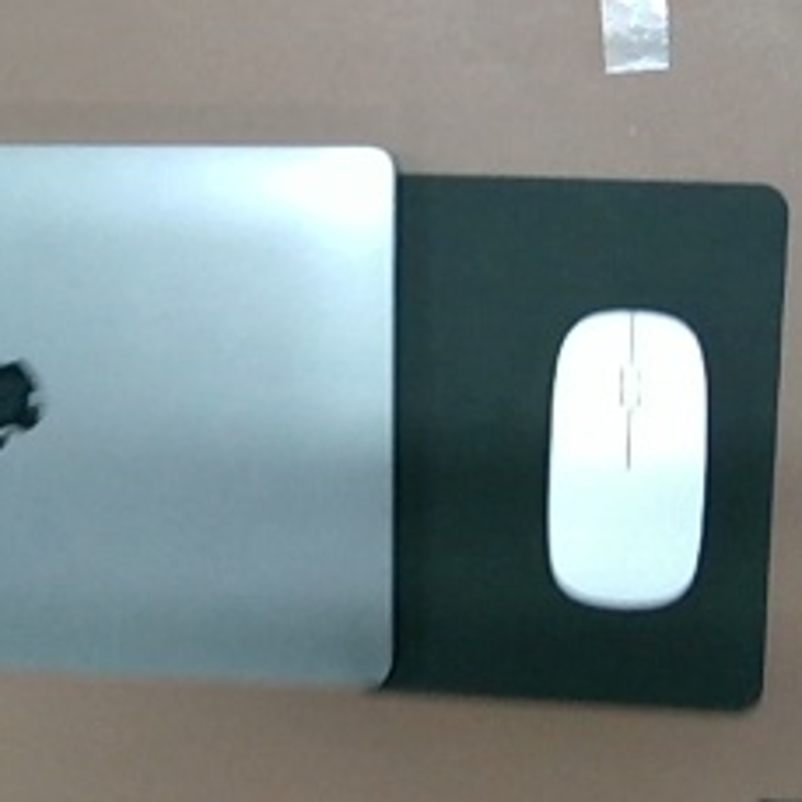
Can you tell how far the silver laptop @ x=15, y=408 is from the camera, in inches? 21.2 inches
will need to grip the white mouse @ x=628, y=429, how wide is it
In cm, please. 5.9 centimetres
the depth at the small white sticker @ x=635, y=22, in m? 0.509 metres
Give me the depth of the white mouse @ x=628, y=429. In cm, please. 52.4 centimetres
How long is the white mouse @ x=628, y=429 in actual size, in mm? 115 millimetres
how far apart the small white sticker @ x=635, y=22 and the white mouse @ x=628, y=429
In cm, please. 15.4 centimetres
